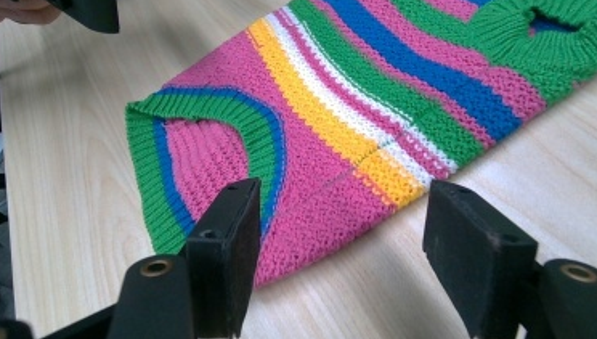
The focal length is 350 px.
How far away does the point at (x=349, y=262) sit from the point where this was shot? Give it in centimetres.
around 14.4 centimetres

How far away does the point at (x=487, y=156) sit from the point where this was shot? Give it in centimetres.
around 14.7 centimetres

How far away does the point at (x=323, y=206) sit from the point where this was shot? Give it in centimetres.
around 15.1 centimetres

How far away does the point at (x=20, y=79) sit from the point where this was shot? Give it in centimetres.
around 32.0 centimetres

